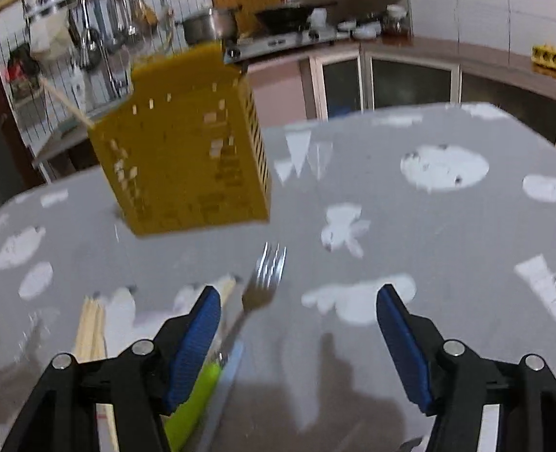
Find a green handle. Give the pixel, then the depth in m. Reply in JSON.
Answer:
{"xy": [194, 405], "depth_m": 0.150}

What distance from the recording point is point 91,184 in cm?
43.1

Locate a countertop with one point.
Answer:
(464, 52)

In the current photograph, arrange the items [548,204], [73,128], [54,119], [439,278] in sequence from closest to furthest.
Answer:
[439,278]
[548,204]
[73,128]
[54,119]

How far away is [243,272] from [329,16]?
198.7cm

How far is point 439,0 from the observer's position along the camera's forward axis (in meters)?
1.17

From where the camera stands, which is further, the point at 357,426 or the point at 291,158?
the point at 291,158

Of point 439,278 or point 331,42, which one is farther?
point 331,42

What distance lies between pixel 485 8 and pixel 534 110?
78.9cm

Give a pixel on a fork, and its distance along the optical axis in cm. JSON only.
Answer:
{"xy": [259, 288], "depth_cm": 22.1}

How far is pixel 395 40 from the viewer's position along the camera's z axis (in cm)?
126.0

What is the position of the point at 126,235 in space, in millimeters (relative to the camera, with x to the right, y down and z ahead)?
(-172, 13, 306)

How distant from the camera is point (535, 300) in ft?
0.50

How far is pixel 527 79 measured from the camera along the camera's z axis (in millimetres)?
678

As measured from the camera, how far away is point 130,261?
0.895ft

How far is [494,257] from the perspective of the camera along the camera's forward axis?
0.629ft

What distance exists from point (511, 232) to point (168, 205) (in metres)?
0.32

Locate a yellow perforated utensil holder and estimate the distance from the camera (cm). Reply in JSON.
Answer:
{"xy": [187, 148], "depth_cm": 24.0}

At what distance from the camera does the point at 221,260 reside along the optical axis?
0.830 ft

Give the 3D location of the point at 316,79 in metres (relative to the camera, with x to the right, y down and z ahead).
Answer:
(0.171, -0.671, 1.244)

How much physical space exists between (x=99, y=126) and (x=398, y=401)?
1.005ft
